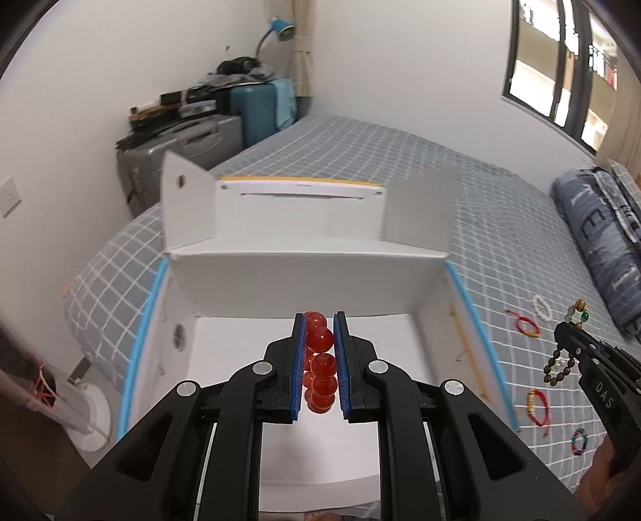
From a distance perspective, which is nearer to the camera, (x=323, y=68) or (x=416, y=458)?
(x=416, y=458)

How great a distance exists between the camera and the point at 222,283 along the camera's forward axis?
27.4cm

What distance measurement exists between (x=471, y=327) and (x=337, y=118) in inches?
46.84

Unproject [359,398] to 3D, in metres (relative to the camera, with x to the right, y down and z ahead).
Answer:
(0.012, 0.041, 0.066)

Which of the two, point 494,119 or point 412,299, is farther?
point 494,119

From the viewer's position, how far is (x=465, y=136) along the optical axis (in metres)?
0.950

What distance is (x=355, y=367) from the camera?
7.9 cm

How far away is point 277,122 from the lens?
3.270 ft

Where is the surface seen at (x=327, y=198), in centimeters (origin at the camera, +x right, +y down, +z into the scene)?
(1.5, -12.9, 47.5)

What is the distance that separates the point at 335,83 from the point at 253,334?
1257 mm

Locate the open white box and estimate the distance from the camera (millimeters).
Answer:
[304,276], 280 millimeters

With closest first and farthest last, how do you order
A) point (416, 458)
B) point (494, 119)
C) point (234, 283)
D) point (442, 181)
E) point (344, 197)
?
point (416, 458) → point (234, 283) → point (442, 181) → point (344, 197) → point (494, 119)

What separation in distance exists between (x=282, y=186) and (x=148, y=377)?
0.393 meters

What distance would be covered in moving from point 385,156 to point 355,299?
776 mm

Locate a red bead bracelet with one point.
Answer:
[319,362]

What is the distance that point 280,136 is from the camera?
3.016 ft

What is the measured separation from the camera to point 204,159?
718 millimetres

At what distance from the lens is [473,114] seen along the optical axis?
861 millimetres

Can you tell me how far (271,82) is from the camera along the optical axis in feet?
2.887
